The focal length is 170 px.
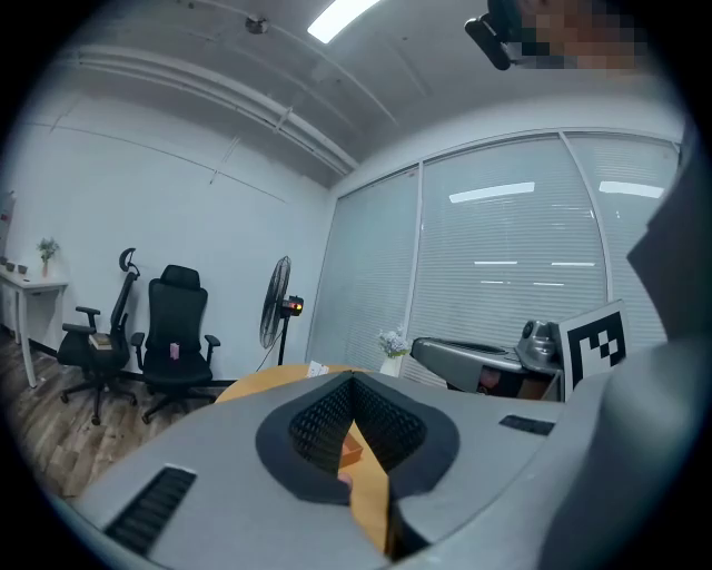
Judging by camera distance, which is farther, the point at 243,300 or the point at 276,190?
the point at 276,190

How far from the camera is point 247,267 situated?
159.0cm

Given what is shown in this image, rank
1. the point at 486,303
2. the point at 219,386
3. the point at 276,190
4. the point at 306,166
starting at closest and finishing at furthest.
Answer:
the point at 486,303, the point at 219,386, the point at 276,190, the point at 306,166

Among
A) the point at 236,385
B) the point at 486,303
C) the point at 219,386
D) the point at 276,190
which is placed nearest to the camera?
the point at 236,385

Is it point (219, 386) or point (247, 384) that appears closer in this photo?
point (247, 384)

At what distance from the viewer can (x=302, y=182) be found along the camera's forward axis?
198.7 centimetres

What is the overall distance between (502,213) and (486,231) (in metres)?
0.153

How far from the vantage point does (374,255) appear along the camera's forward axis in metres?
1.416

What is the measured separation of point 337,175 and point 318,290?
1.724 metres

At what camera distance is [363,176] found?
1787mm

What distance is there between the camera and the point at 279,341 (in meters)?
1.780

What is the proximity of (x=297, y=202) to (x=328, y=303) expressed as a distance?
1353 millimetres

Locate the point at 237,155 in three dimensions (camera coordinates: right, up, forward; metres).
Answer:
(-1.347, 1.473, 1.381)

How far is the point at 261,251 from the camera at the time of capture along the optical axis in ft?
5.536

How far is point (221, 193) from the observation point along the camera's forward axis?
4.392 ft

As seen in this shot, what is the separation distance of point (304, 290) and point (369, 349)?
105.4 centimetres

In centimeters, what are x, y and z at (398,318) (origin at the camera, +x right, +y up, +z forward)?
(29.3, -23.5, 112.6)

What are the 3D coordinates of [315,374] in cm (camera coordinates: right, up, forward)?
(-17.8, -39.1, 67.0)

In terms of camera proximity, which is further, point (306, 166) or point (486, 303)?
point (306, 166)

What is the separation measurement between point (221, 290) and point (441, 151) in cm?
236.5

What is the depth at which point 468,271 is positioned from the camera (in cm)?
87.4

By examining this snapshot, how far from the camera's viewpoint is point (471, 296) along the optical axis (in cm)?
83.9

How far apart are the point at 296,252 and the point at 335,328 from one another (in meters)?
1.055
